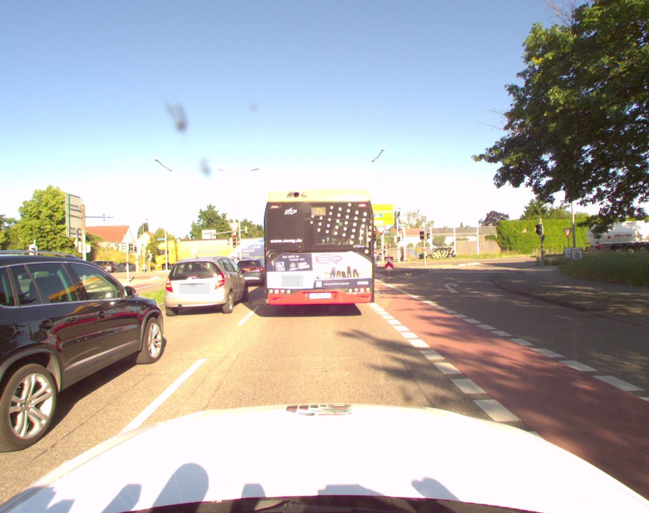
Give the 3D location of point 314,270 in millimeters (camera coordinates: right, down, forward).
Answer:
(-241, 321, 9168)

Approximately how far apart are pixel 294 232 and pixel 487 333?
450 centimetres

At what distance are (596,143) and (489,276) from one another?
10624 mm

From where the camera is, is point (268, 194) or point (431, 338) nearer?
point (431, 338)

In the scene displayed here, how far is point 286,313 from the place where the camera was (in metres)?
10.2

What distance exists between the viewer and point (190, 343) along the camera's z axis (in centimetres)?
708

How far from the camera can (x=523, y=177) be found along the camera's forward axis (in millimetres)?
14082

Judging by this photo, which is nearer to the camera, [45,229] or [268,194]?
[268,194]

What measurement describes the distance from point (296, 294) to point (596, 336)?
5.84m

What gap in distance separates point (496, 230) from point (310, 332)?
65848mm

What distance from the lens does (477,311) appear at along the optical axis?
10250 millimetres

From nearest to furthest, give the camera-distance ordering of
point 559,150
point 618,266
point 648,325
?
point 648,325, point 559,150, point 618,266

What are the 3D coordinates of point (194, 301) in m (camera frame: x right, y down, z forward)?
(-3.41, 1.15, 10.38)

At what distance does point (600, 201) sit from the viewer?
16013mm

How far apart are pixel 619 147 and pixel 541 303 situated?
5.05 metres

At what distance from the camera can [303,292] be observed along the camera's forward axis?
921 cm

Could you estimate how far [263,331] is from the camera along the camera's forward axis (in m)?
7.97

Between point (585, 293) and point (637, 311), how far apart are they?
2598 millimetres

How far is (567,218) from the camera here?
67392 mm

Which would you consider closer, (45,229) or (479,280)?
(479,280)

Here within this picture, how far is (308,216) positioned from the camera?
913 centimetres

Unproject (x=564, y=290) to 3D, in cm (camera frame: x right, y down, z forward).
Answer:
(796, 109, 1351)

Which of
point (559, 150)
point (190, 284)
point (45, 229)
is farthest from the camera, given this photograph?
point (45, 229)
